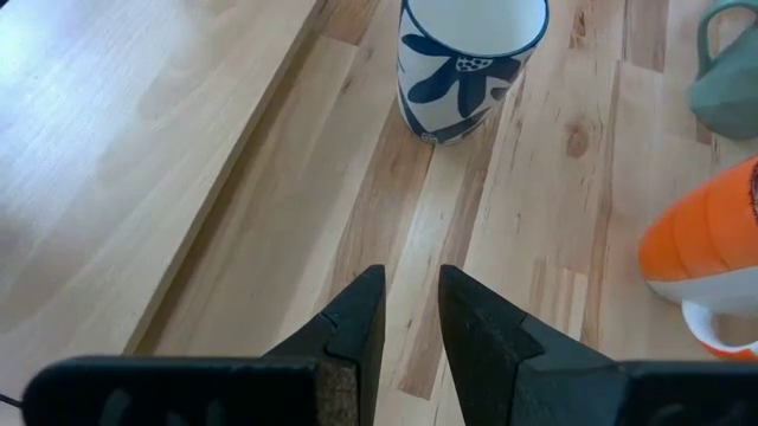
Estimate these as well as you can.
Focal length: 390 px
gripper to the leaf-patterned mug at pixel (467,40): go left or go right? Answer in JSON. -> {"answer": "right"}
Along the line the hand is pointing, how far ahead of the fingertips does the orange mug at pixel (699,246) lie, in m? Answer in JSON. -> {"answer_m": 0.100}
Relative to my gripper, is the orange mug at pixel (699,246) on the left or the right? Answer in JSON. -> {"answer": "right"}
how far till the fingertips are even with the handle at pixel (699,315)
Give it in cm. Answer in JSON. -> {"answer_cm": 10.0}
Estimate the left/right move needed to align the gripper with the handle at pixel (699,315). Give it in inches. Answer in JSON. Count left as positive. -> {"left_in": -7.1}
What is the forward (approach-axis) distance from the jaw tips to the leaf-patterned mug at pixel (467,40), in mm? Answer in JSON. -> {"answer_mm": 126}
